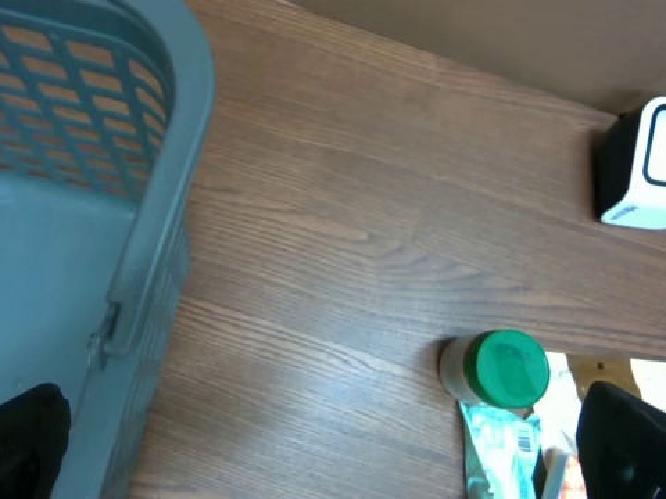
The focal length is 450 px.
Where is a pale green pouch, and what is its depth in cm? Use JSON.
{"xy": [502, 435], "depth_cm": 42.0}
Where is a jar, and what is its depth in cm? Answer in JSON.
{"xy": [493, 362], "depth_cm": 37.6}
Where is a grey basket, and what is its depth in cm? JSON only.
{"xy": [39, 99], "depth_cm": 28.8}
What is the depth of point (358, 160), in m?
0.508
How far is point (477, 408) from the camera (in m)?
0.433
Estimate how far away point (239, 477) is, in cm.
41.0
